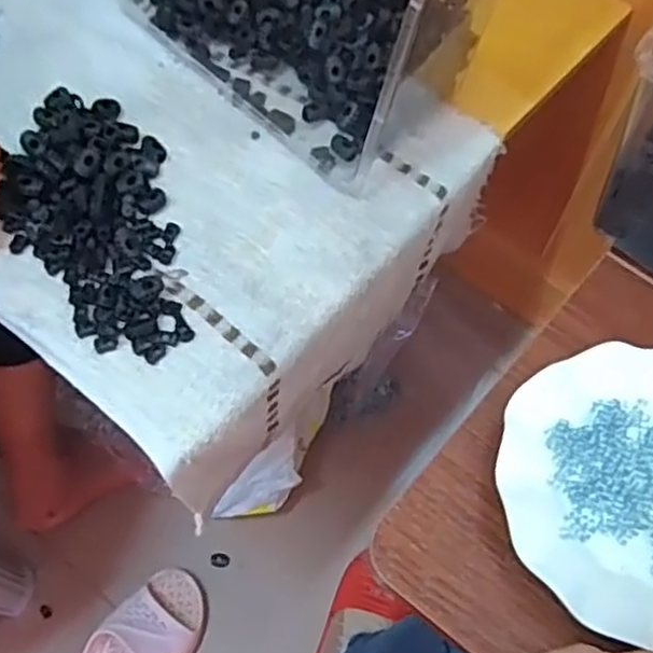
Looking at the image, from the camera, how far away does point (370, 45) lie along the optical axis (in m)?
0.604

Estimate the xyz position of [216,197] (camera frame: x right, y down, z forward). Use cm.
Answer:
(-8.2, -9.3, 56.8)

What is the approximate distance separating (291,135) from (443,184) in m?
0.124

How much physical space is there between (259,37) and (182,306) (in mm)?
244

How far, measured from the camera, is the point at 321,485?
945 millimetres

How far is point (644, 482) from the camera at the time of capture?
43.7cm

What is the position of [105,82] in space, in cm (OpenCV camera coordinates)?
(-17.4, -18.9, 61.3)

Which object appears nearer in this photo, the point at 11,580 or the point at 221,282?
the point at 221,282

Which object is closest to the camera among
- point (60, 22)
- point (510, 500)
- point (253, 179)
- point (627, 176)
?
point (510, 500)

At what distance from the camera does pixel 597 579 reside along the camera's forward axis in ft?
1.314

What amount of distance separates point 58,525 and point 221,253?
498 mm

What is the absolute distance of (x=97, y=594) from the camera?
858mm

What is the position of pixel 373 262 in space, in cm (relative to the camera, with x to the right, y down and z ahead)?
(3.4, -4.5, 55.2)

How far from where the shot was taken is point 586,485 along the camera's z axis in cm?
43.2

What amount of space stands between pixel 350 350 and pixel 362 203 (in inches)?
4.68

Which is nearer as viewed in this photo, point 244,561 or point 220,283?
point 220,283

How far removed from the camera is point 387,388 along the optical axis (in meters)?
0.995

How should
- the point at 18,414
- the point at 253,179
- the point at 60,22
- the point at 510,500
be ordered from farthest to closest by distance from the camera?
the point at 18,414 → the point at 60,22 → the point at 253,179 → the point at 510,500

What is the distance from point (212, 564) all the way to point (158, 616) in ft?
0.319

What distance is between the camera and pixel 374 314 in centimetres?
61.1

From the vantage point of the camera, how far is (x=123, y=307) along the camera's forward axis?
505 mm

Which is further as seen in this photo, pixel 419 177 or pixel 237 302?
pixel 419 177

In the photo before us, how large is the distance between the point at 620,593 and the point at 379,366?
0.549 metres
